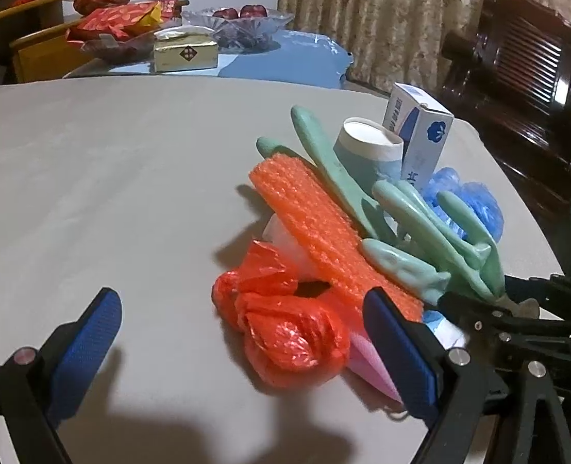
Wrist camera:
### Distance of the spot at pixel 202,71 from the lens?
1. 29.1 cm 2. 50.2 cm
2. 50.2 cm

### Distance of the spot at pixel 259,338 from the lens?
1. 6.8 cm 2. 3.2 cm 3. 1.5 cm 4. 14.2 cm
4. 14.2 cm

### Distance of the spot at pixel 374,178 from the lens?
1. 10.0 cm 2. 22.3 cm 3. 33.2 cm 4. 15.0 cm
2. 22.3 cm

